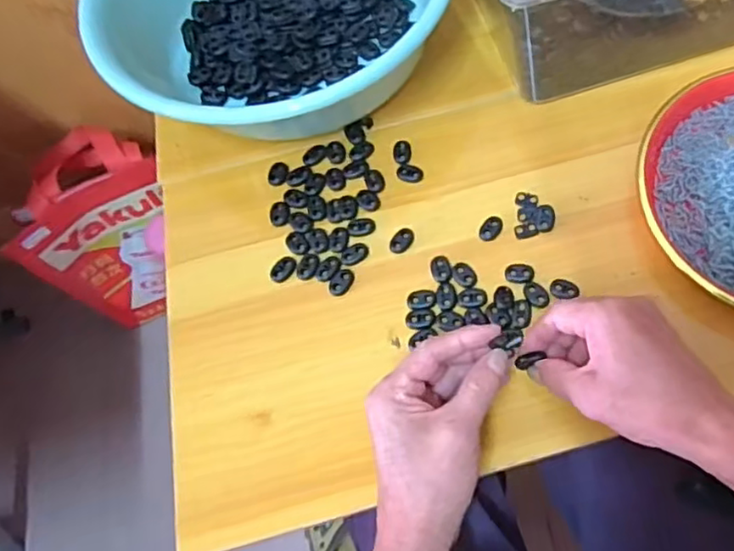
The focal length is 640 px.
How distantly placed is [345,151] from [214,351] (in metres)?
0.187

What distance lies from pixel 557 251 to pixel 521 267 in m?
0.030

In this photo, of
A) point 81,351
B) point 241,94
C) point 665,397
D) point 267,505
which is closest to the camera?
point 665,397

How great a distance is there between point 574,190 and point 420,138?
0.450ft

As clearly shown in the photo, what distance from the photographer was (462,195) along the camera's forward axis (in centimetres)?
50.7

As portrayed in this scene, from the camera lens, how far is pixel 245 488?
1.515 feet

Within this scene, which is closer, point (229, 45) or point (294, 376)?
point (294, 376)

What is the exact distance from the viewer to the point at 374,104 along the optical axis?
0.547 meters

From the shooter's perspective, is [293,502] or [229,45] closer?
[293,502]

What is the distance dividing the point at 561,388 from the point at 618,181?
185 millimetres

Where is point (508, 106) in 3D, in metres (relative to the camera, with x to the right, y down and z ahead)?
(0.122, -0.145, 0.528)

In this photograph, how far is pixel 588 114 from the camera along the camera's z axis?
0.501 m

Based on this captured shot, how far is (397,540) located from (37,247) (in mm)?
646

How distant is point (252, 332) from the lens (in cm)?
49.1

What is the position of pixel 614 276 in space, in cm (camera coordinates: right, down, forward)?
(18.4, 0.1, 45.0)

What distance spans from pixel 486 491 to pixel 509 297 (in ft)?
0.469

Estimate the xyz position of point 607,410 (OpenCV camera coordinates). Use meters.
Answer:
(0.138, 0.077, 0.352)

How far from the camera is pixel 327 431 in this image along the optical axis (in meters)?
0.474

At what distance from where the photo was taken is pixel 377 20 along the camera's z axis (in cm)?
56.9

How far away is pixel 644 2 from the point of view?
19.89 inches

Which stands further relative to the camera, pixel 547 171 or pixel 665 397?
pixel 547 171

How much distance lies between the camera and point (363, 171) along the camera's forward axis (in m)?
0.531

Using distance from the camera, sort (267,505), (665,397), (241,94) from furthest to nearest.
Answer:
(241,94) > (267,505) > (665,397)
